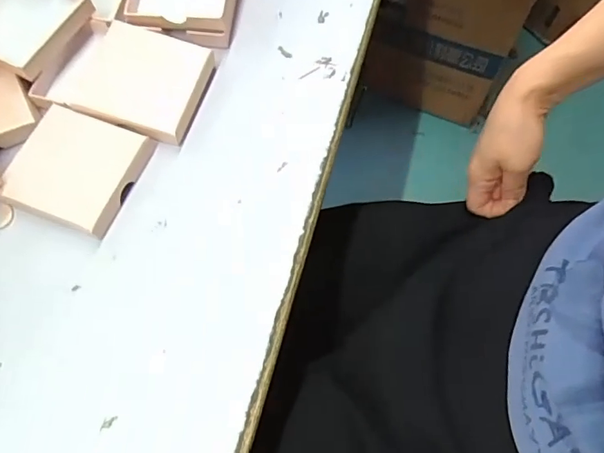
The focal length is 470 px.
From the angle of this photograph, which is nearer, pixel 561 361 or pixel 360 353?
pixel 561 361

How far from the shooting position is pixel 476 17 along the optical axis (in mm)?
1033

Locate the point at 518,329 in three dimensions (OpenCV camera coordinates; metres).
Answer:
(0.129, 0.062, 0.272)

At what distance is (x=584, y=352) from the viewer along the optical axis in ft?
0.716

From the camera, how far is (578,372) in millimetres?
217

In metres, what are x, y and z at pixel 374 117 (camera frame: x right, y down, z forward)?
(0.187, -0.276, 1.219)

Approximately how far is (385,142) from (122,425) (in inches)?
40.79

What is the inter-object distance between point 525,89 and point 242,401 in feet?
1.068

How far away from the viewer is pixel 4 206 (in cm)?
33.7

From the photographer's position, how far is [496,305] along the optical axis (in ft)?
1.073

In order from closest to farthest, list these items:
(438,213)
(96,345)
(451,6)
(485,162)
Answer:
(96,345), (485,162), (438,213), (451,6)

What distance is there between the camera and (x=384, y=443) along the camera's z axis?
1.135 ft

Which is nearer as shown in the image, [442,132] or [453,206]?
[453,206]

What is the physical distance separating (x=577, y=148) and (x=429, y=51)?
52.8cm

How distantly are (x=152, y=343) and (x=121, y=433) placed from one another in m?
0.061

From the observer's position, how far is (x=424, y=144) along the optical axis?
4.089 ft

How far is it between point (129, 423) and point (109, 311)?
0.252 ft

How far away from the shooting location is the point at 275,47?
15.55 inches

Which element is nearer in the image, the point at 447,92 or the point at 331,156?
the point at 331,156

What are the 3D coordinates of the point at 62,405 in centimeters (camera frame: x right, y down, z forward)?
(-15.3, 11.5, 30.2)

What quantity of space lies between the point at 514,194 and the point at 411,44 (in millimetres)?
756

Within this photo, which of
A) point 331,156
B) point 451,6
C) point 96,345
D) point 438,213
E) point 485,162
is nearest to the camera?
point 96,345

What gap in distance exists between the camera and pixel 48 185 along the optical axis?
1.084ft
